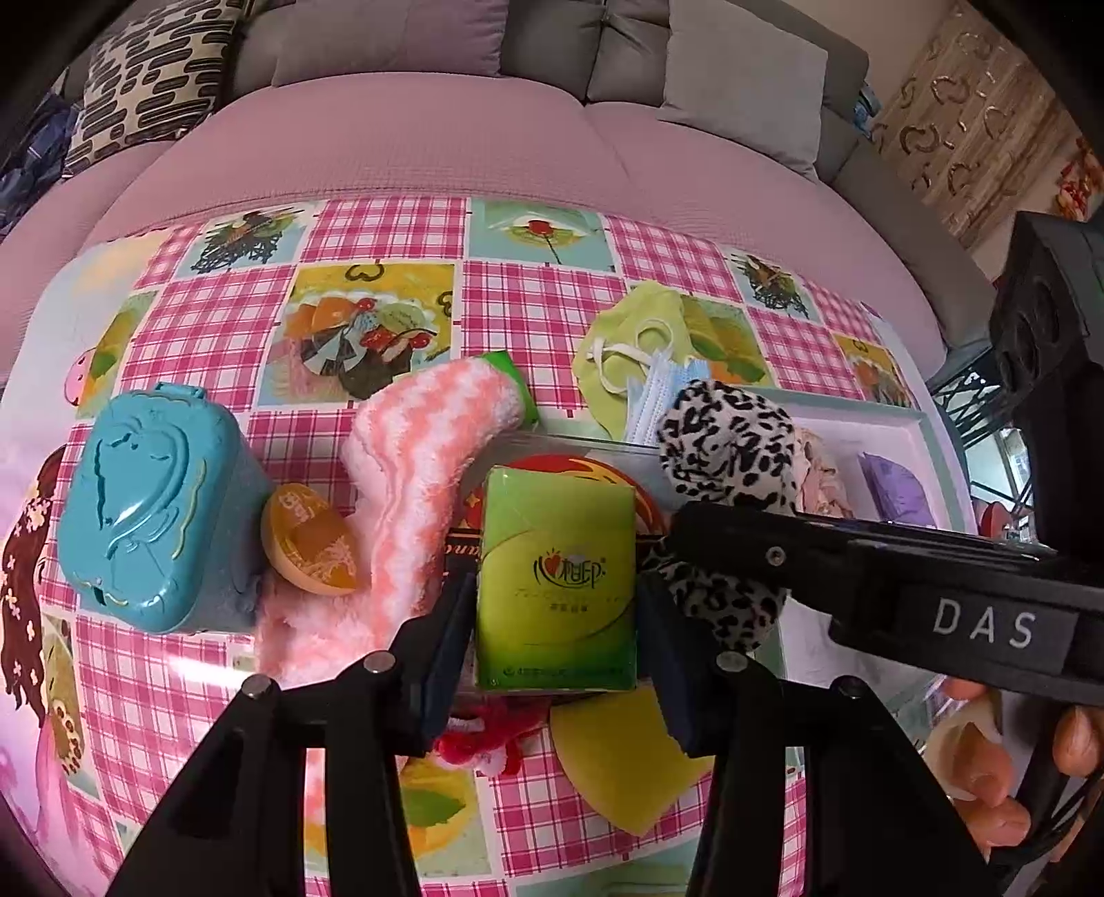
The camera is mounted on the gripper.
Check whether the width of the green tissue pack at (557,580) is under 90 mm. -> Yep.
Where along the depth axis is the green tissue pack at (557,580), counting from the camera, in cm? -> Around 11.3 cm.
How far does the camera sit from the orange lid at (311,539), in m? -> 0.146 m, roughly.
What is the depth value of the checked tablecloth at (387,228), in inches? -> Depth: 10.5 in.
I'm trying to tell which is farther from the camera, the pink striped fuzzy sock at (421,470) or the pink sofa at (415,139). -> The pink sofa, by depth.
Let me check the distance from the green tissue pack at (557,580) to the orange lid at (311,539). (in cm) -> ~10.1 cm
